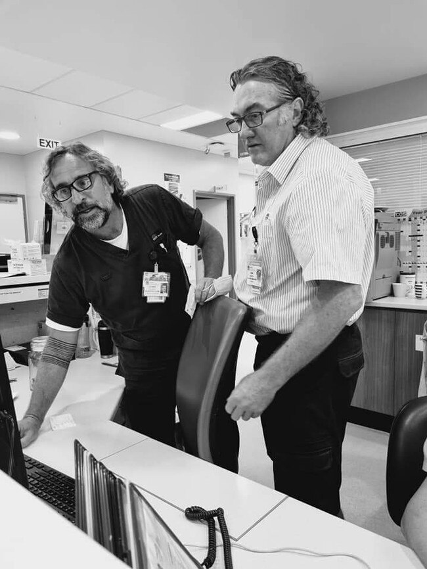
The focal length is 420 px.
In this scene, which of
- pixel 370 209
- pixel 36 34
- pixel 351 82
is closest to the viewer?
pixel 370 209

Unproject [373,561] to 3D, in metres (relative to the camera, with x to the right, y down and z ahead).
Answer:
(0.29, 0.51, 0.77)

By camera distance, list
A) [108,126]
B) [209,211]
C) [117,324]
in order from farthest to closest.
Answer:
[209,211], [108,126], [117,324]

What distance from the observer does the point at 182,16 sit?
7.71 ft

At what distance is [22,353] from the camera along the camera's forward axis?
2.25 meters

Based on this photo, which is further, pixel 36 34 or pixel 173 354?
pixel 36 34

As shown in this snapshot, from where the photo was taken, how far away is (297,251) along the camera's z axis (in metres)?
1.13

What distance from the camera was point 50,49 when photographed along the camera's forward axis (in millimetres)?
2762

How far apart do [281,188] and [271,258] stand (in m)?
0.23

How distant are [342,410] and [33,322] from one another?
190cm

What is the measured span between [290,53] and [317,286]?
240 cm

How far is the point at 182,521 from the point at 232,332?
0.54m

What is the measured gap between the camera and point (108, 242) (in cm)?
164

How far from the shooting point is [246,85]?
1311 mm

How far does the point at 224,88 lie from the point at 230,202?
3879 millimetres

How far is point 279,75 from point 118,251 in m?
0.85

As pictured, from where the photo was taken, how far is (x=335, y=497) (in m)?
1.32

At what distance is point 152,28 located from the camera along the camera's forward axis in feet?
8.15

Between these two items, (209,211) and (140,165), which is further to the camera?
(209,211)

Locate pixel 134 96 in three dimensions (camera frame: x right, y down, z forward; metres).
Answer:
(-0.79, -1.88, 4.14)

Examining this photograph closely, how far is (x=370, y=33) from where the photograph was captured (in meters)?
2.59

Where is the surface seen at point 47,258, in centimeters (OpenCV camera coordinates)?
(-107, -17, 267)

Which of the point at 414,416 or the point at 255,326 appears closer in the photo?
the point at 414,416
